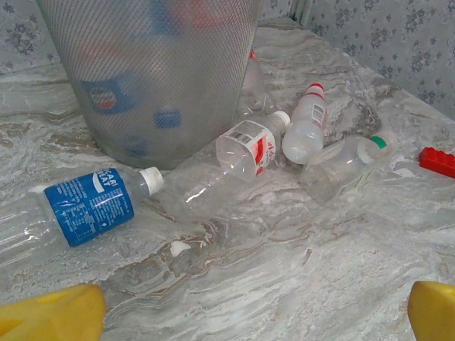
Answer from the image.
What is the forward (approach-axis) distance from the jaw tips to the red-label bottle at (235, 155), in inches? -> Close to 10.8 in.
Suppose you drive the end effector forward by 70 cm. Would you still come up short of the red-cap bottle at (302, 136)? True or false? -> False
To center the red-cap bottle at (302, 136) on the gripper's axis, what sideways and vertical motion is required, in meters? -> Aligning the claw with the red-cap bottle at (302, 136) in the end effector's frame takes 0.064 m to the right and 0.042 m down.
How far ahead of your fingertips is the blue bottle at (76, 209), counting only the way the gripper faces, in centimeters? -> About 18.0 cm along the axis.
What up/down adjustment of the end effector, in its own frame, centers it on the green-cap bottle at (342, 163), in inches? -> The gripper should go 2.6 in down.
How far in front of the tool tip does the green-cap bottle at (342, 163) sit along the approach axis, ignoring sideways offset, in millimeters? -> It's 287 mm.
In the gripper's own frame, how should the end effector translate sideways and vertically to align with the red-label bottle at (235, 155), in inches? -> Shift 0.9 in to the left and 2.0 in down.
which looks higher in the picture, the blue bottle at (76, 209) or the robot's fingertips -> The blue bottle at (76, 209) is higher in the picture.
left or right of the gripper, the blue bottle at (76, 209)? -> The blue bottle at (76, 209)? left.
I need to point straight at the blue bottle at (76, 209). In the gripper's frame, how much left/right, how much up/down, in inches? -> The alignment correction needed for the blue bottle at (76, 209) in the tool frame is 6.7 in to the left and 2.8 in down.
